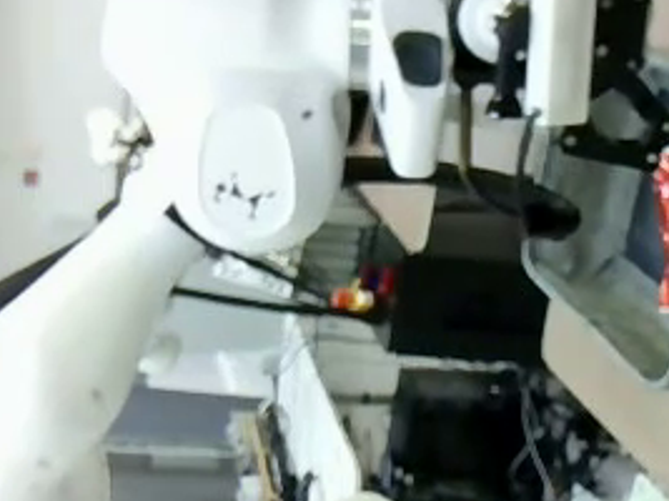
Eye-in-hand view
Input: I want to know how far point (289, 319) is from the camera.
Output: 2.69 m
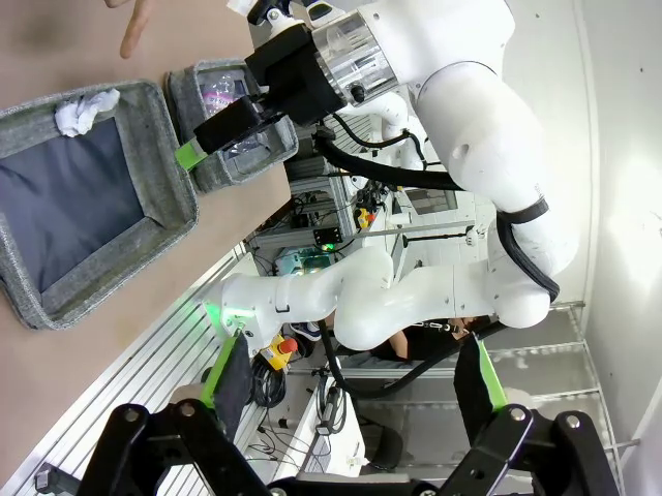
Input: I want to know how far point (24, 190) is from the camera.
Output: 0.31 m
